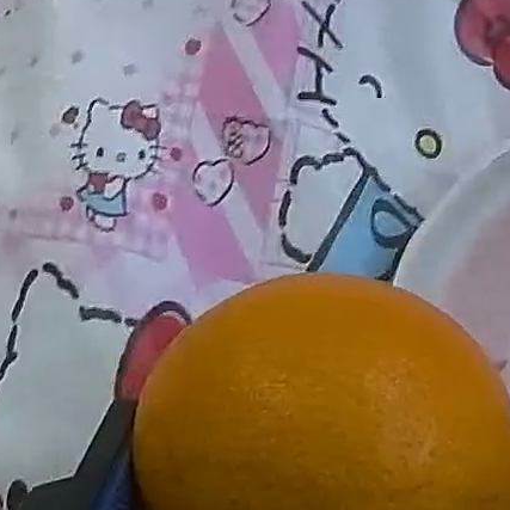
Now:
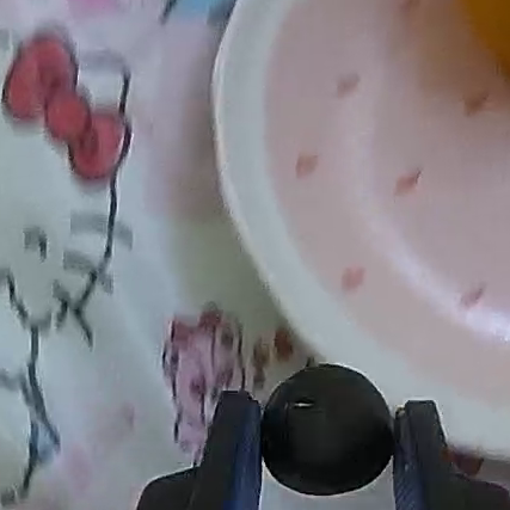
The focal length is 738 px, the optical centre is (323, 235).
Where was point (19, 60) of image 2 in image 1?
[133, 343]
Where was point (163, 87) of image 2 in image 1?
hidden
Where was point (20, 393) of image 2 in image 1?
out of view
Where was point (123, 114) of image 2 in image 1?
hidden
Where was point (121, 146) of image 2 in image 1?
hidden
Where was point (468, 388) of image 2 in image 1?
out of view
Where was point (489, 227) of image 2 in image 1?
out of view
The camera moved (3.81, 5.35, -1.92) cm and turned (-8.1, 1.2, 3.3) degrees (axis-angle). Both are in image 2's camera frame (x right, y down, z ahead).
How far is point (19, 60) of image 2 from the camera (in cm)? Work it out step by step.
Same point in image 1: (133, 343)
Lens distortion: too large to triangulate
Estimated depth ≈ 19.4 cm
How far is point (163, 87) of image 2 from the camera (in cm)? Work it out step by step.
Same point in image 1: hidden, so can't triangulate
Estimated depth ≈ 21.0 cm
